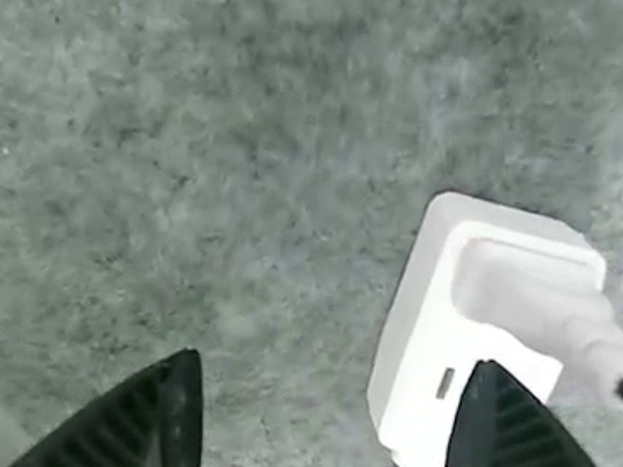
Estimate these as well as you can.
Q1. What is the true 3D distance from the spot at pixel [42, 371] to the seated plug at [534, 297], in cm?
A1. About 10.1 centimeters.

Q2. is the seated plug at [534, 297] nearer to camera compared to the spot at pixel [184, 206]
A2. Yes.

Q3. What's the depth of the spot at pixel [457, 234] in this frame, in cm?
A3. About 13.8 centimeters.

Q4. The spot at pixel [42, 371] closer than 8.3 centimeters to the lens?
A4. No.

